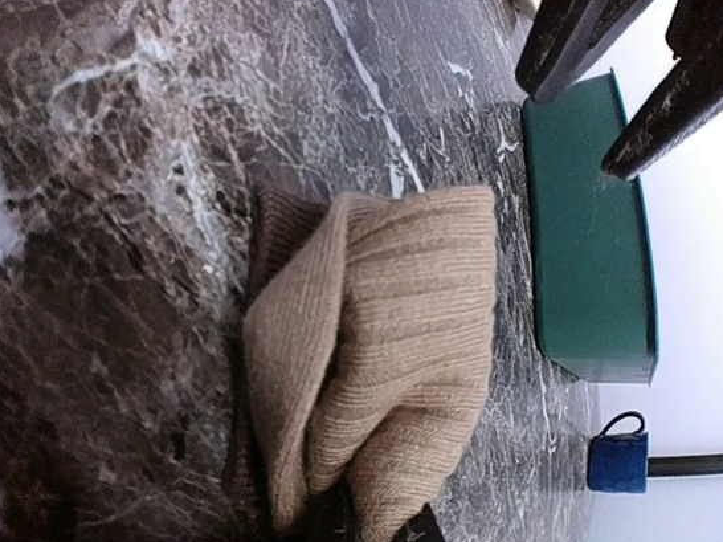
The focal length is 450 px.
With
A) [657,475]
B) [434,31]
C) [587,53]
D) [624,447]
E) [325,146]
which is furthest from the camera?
[657,475]

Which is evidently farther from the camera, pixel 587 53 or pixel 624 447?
pixel 624 447

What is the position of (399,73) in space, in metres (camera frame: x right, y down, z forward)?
(0.014, -0.076, 0.163)

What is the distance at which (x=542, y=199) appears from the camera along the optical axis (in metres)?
0.306

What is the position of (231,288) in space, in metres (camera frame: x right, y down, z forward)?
(-0.026, 0.003, 0.088)

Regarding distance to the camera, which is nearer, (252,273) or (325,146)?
(252,273)

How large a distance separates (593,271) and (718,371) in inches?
22.69

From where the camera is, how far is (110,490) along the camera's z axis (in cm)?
6.0

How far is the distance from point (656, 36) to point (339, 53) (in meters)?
0.569

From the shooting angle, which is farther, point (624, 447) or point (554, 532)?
point (624, 447)

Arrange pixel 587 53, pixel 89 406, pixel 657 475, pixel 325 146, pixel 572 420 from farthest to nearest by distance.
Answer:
pixel 657 475 → pixel 572 420 → pixel 325 146 → pixel 587 53 → pixel 89 406

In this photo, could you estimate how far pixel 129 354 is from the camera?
68 mm

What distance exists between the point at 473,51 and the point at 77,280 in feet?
0.874

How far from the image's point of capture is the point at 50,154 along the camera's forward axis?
0.059 m

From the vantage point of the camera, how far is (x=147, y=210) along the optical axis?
74 millimetres

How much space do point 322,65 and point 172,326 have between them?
0.086 meters

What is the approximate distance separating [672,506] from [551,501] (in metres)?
0.564

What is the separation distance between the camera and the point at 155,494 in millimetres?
67

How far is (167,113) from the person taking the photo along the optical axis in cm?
7.8

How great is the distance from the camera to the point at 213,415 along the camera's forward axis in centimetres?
8.0

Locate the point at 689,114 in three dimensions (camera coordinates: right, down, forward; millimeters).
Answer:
(52, -25, 57)

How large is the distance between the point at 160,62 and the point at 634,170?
0.091m

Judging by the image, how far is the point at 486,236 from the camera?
0.291 ft
